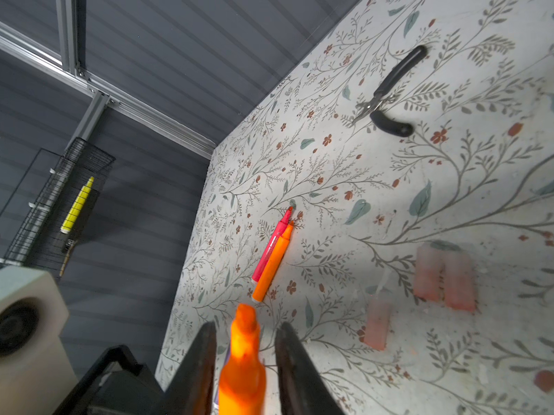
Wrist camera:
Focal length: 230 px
In camera coordinates, pixel (160, 57) has a depth of 0.56 m.
Pixel (501, 42) is at a depth of 0.22 m.
The camera is separated from pixel (442, 184) by 0.22 m.
